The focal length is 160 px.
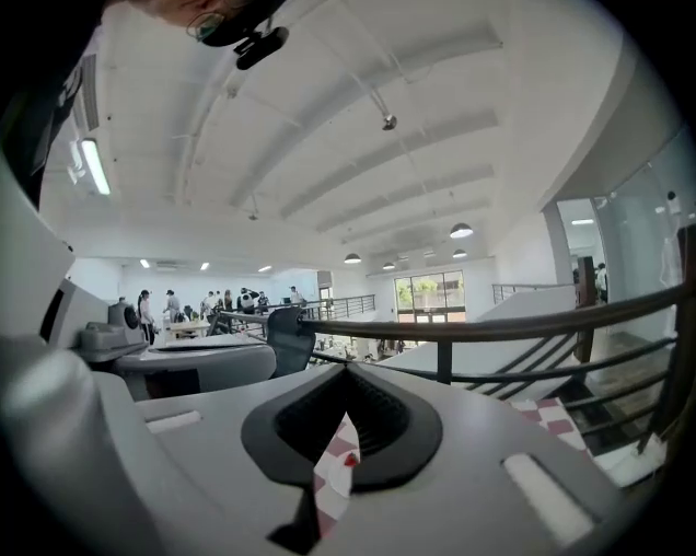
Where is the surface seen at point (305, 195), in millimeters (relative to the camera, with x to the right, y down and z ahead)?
(-1035, -2035, 3786)

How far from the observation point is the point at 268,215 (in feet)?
13.862

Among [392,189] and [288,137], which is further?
[392,189]

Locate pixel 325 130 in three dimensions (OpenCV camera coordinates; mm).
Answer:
(-361, -2370, 2157)

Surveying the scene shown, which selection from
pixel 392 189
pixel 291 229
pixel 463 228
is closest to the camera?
pixel 463 228

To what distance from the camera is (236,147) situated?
2045 mm

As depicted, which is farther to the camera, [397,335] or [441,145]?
[441,145]

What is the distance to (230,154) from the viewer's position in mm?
2146

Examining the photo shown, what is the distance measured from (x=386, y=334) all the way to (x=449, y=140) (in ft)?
11.531

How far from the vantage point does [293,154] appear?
2551 millimetres

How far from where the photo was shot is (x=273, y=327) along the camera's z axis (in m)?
1.016

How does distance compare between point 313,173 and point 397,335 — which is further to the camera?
point 313,173

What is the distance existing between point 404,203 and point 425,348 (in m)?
3.678

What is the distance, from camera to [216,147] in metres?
1.890

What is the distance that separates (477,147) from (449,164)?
27.33 inches

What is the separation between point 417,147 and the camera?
239.6 centimetres

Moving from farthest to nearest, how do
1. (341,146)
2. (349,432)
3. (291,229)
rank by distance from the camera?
(291,229)
(341,146)
(349,432)

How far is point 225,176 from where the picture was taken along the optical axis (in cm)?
257.5

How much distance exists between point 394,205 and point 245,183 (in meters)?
3.598

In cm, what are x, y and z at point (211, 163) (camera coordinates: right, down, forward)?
(-247.4, -209.0, 216.8)

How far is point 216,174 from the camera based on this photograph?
2440 mm

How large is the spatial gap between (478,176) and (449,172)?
0.698m

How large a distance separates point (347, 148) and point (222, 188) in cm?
273.7
